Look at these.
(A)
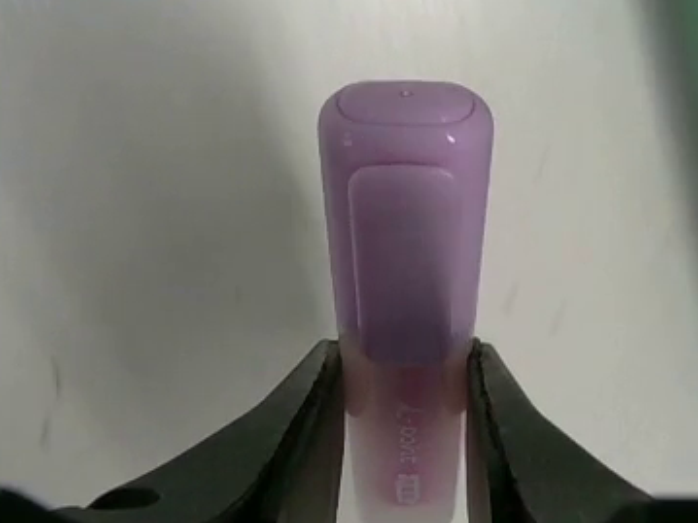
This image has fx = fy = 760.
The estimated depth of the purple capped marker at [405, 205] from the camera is 10.7 centimeters.
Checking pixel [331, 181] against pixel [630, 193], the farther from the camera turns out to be pixel [630, 193].
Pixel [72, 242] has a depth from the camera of 25.1 centimeters.
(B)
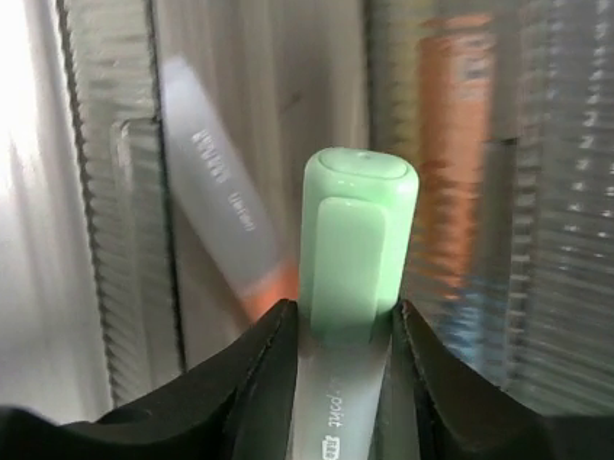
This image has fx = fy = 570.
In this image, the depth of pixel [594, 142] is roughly 24.0 centimeters.
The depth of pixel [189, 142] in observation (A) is 24.1 centimeters.
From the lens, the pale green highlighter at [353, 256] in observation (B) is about 12.3 centimeters away.
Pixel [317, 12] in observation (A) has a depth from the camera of 22.8 centimeters.
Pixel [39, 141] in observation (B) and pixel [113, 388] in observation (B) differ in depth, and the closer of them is pixel [39, 141] in observation (B).
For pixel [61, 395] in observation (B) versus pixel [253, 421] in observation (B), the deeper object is pixel [61, 395] in observation (B).
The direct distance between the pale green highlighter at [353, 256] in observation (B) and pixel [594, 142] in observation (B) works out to 17.1 centimeters.
